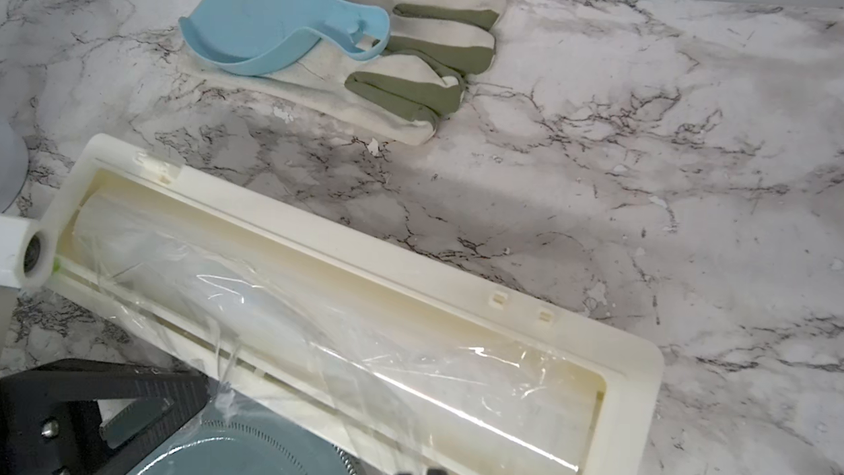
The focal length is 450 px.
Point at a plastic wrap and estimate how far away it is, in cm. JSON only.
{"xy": [478, 405], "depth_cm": 19.3}
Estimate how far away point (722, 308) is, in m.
0.26
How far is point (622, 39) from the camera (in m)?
0.32
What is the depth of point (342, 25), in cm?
32.9
